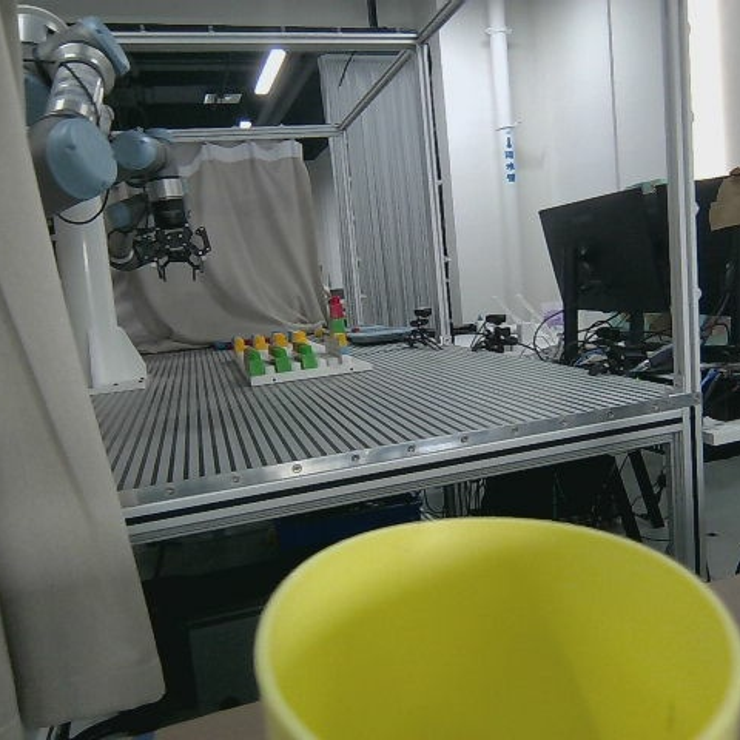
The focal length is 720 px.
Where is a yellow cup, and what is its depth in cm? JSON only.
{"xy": [454, 628], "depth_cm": 15.4}
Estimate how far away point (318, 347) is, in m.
1.992
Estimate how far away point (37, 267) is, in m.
0.769
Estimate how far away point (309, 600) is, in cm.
13.1
